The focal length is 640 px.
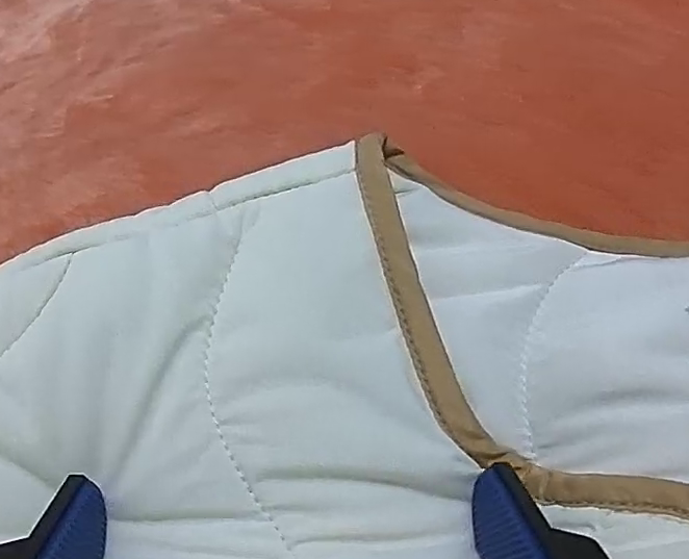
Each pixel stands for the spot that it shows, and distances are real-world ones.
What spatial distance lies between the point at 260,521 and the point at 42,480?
0.040 meters

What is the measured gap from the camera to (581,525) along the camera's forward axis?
0.099 m

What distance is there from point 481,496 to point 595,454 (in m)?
0.025

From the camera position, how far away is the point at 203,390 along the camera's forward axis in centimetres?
11.4

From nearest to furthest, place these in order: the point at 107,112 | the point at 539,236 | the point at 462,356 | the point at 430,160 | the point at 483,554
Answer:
the point at 483,554
the point at 462,356
the point at 539,236
the point at 430,160
the point at 107,112

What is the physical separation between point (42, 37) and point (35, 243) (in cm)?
13.4

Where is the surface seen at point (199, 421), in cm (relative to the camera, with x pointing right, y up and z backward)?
(-2.6, -2.5, -11.1)

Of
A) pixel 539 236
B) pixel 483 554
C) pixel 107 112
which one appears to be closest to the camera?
pixel 483 554

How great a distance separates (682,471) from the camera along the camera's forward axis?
0.339ft

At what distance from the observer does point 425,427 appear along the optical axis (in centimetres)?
11.0

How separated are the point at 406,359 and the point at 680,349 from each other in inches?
2.23

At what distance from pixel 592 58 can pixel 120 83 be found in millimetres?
160

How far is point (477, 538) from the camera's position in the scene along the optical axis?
0.099m

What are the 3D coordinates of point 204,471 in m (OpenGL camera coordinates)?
(-0.024, -0.033, -0.106)

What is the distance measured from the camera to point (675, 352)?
0.116 m

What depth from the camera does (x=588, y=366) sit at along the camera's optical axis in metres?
0.116

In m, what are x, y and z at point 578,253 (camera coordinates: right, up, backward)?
(0.052, 0.006, -0.136)

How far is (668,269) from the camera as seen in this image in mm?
131

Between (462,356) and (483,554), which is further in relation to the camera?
(462,356)

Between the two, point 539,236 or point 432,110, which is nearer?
point 539,236

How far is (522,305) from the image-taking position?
127 mm
